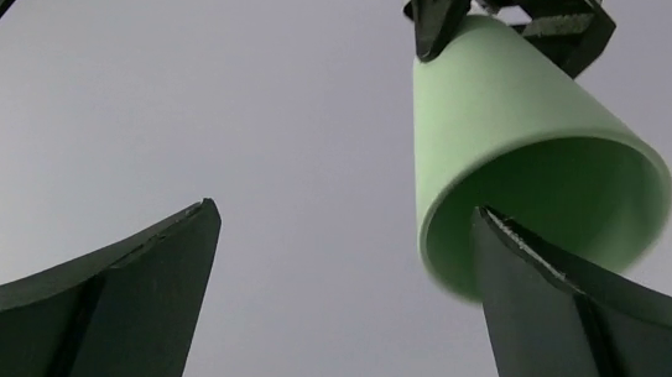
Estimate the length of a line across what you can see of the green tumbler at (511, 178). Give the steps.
Real size ≈ 8.3 cm
Endpoints: (431, 272), (586, 92)
Size in pixels = sqrt((586 - 431)^2 + (272 - 92)^2) = 238 px
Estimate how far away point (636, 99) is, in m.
0.757
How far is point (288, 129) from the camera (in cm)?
73.5
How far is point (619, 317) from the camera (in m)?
0.066
